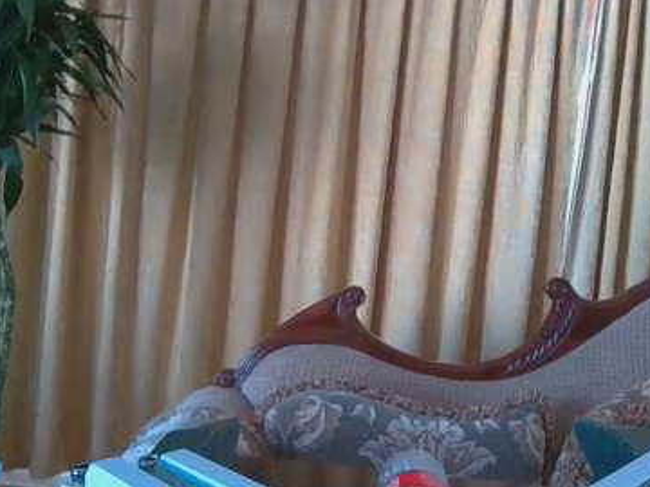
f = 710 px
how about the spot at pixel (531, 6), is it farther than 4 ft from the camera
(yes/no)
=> Yes
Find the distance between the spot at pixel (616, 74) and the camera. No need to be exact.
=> The distance from the camera to the spot at pixel (616, 74) is 8 ft.
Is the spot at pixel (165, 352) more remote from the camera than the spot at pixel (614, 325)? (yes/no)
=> Yes
